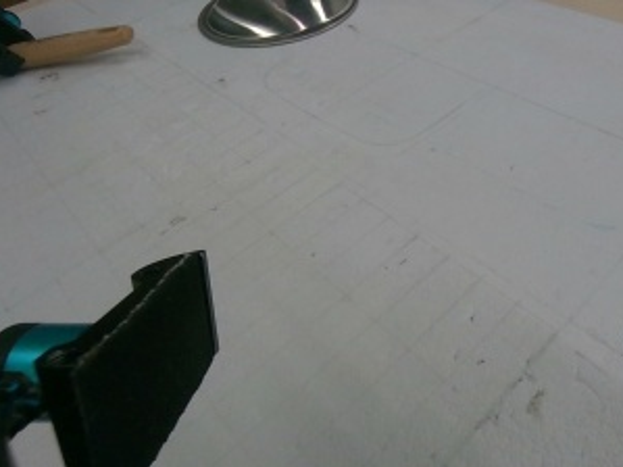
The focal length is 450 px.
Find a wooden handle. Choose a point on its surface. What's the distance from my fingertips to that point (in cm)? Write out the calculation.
Where the fingertips would meet: pixel (408, 276), depth ≈ 11.2 cm
Wooden handle: pixel (59, 48), depth ≈ 37.1 cm
Forward = object depth - fingertip depth = 37.1 - 11.2 = 25.9 cm
Right of the fingertips ≈ -26.8 cm
Down from the fingertips ≈ -17.2 cm
Total distance = sqrt(forward^2 + right^2 + down^2) = sqrt(25.9^2 + (-26.8)^2 + (-17.2)^2) = 41.0 cm
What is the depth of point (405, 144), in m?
0.271
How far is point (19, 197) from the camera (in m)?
0.274
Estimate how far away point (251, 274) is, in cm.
21.9
